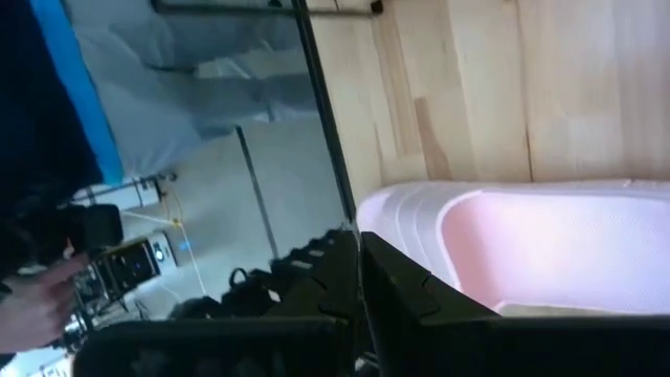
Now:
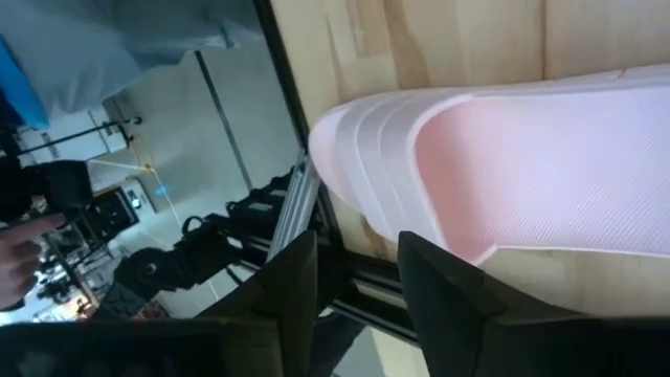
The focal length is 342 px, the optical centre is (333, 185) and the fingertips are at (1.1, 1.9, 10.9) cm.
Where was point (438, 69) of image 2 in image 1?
[457, 167]
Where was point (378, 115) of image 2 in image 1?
[414, 199]
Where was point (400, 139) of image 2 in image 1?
[431, 218]
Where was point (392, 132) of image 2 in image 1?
[425, 212]
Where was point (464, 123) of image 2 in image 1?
[480, 211]
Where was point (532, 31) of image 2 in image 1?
[521, 149]
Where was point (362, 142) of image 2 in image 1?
[402, 218]
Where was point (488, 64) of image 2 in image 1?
[493, 167]
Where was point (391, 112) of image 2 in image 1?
[424, 197]
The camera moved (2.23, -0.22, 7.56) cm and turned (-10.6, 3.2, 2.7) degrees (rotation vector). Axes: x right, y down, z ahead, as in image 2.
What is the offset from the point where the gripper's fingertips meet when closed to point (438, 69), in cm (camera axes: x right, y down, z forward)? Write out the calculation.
Match in image 1: (457, 167)
Lens distortion: small
With the camera's turn undone = (457, 167) rotated by (10.6, -3.2, -2.7) degrees = (436, 98)
Parallax in y = 98 − 69 = 29 px
Pixels from centre = 98 − 185 = -87 px
Depth = (focal length × move down − pixels from centre × move ahead) ÷ parallax = (342 × (-0.22) − (-87) × 7.56) ÷ 29 = (-75.24 − (-657.72)) ÷ 29 = 582.48 ÷ 29 = 20.1 cm
Right of the camera = (x − centre x) × depth ÷ focal length = (438 − 333) × 20.1 ÷ 342 = 6.2 cm
Down from the camera = (y − centre y) × depth ÷ focal length = (69 − 185) × 20.1 ÷ 342 = -6.8 cm
From the fingertips = (right, down, depth) − fingertips = (6.2, -6.8, 20.1) − (1.1, 1.9, 10.9) = (5.1, -8.7, 9.2) cm
If I closed now, would that point be between the fingertips? no
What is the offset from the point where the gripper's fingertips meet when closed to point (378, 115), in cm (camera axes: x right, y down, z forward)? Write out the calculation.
Match in image 1: (414, 199)
Lens distortion: small
With the camera's turn undone = (414, 199) rotated by (10.6, -3.2, -2.7) degrees = (394, 132)
Parallax in y = 132 − 115 = 17 px
Pixels from centre = 132 − 185 = -53 px
Depth = (focal length × move down − pixels from centre × move ahead) ÷ parallax = (342 × (-0.22) − (-53) × 7.56) ÷ 17 = (-75.24 − (-400.68)) ÷ 17 = 325.44 ÷ 17 = 19.1 cm
Right of the camera = (x − centre x) × depth ÷ focal length = (378 − 333) × 19.1 ÷ 342 = 2.5 cm
Down from the camera = (y − centre y) × depth ÷ focal length = (115 − 185) × 19.1 ÷ 342 = -3.9 cm
From the fingertips = (right, down, depth) − fingertips = (2.5, -3.9, 19.1) − (1.1, 1.9, 10.9) = (1.4, -5.8, 8.2) cm
If I closed now, would that point be between the fingertips? no
